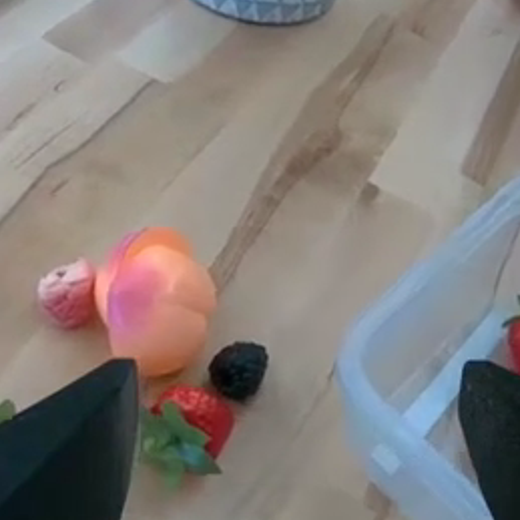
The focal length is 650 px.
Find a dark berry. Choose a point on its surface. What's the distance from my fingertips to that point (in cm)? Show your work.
Where the fingertips would meet: pixel (302, 387), depth ~ 11.0 cm
Dark berry: pixel (237, 368), depth ~ 28.3 cm
Forward = object depth - fingertip depth = 28.3 - 11.0 = 17.3 cm
Right of the fingertips ~ -1.2 cm
Down from the fingertips ~ 2.2 cm
Straight-line distance = sqrt(forward**2 + right**2 + down**2) = sqrt(17.3**2 + (-1.2)**2 + 2.2**2) = 17.5 cm
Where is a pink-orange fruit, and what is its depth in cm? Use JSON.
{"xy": [153, 300], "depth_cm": 26.9}
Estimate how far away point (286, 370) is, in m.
0.301
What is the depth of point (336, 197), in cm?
37.9
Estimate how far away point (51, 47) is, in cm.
41.6
